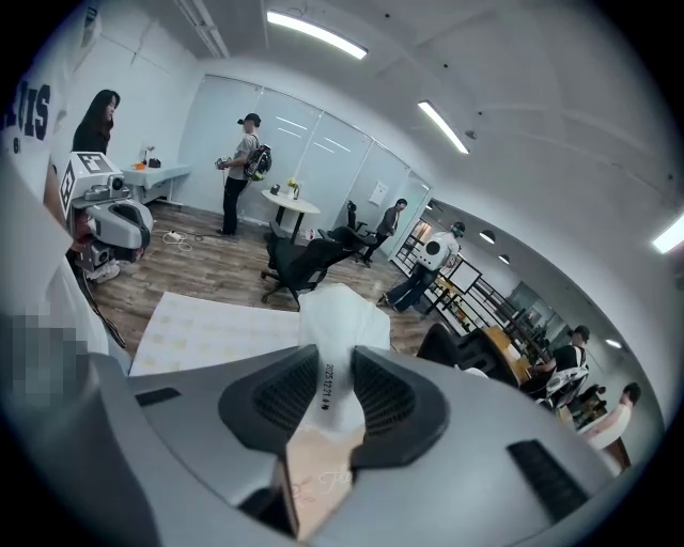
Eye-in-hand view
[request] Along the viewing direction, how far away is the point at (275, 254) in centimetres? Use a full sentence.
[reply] Relative to the camera, the point at (275, 254) sits at a depth of 143 cm.
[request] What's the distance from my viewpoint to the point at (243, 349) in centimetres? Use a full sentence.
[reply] The camera is separated from the point at (243, 349) by 43 cm.
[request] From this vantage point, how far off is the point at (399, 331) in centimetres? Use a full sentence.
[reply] The distance between the lens and the point at (399, 331) is 209 cm.
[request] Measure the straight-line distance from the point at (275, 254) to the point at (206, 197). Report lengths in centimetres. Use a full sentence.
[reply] A straight line from the point at (275, 254) to the point at (206, 197) would be 231 cm long.
